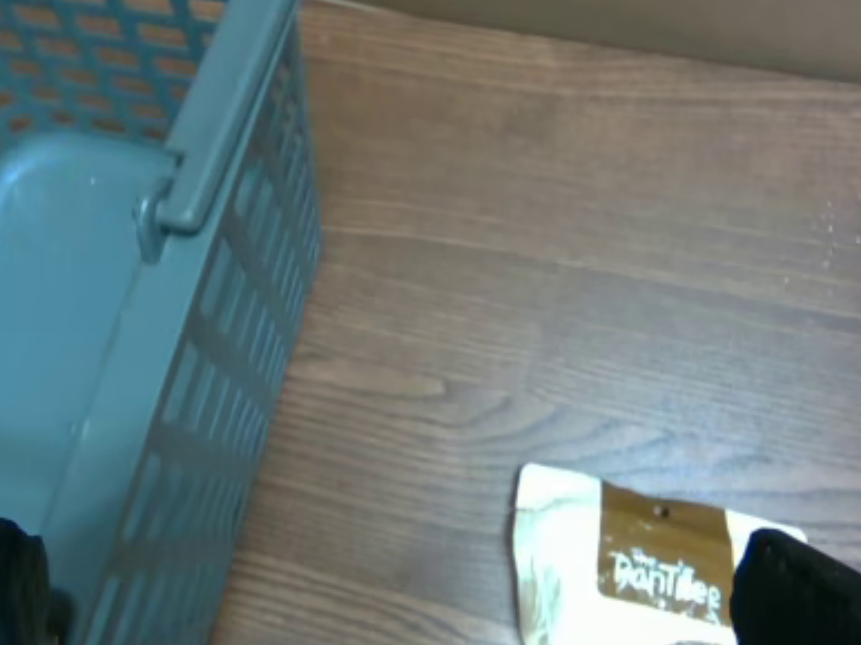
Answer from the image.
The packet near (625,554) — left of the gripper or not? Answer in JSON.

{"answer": false}

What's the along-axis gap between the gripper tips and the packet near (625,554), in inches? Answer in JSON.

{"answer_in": 8.1}

